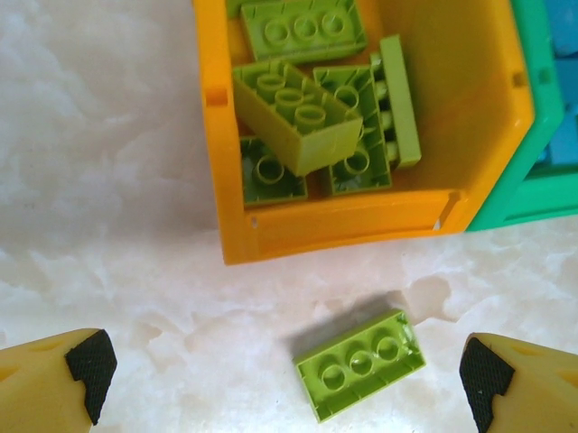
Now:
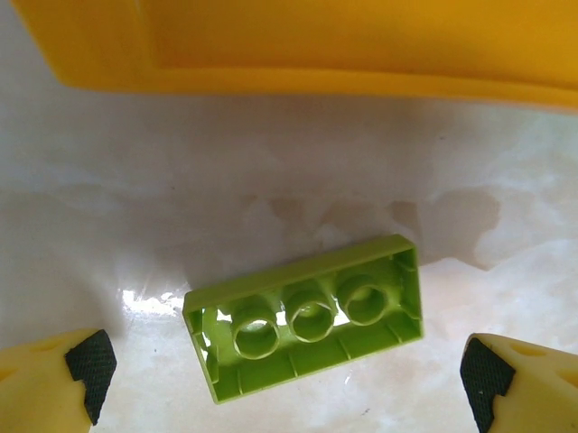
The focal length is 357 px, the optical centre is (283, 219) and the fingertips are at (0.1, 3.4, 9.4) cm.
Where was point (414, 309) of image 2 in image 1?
[416, 349]
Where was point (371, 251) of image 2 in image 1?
[384, 317]
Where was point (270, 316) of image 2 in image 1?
[338, 364]
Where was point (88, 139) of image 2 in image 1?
[237, 287]
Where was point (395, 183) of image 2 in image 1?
[386, 281]
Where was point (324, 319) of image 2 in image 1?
[368, 363]
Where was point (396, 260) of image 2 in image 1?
[399, 322]
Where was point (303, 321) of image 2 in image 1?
[356, 365]
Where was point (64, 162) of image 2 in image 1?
[227, 300]
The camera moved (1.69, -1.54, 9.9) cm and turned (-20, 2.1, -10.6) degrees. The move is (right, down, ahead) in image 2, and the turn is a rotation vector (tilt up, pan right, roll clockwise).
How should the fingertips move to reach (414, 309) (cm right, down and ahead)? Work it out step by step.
Match in image 1: (416, 349)
Lens distortion: small
Corrected for the turn = (416, 349) rotated by (20, -2.1, 10.6) degrees = (380, 238)
Shift in y = 238 - 309 = -71 px
Pixels from centre = 238 - 219 = 19 px
Depth = (focal length · move down - pixels from centre · move ahead) / shift = (357 · (-1.54) - 19 · 9.9) / (-71) = (-549.78 - 188.1) / (-71) = -737.88 / (-71) = 10.4 cm
Right of the camera = (x - centre x) · depth / focal length = (414 - 283) · 10.4 / 357 = 3.8 cm
Down from the camera = (y - centre y) · depth / focal length = (309 - 219) · 10.4 / 357 = 2.6 cm
Offset = (right, down, depth) - fingertips = (3.8, 2.6, 10.4) - (0.1, 3.4, 9.4) = (3.7, -0.8, 1.0) cm
Between the fingers? maybe
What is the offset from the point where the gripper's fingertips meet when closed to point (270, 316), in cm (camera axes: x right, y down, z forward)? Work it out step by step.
Match in image 1: (338, 364)
Lens distortion: small
Corrected for the turn = (338, 364) rotated by (20, -2.1, 10.6) degrees = (307, 238)
Shift in y = 238 - 316 = -78 px
Pixels from centre = 238 - 219 = 19 px
Depth = (focal length · move down - pixels from centre · move ahead) / shift = (357 · (-1.54) - 19 · 9.9) / (-78) = (-549.78 - 188.1) / (-78) = -737.88 / (-78) = 9.5 cm
Right of the camera = (x - centre x) · depth / focal length = (270 - 283) · 9.5 / 357 = -0.3 cm
Down from the camera = (y - centre y) · depth / focal length = (316 - 219) · 9.5 / 357 = 2.6 cm
Offset = (right, down, depth) - fingertips = (-0.3, 2.6, 9.5) - (0.1, 3.4, 9.4) = (-0.4, -0.8, 0.1) cm
Between the fingers? yes
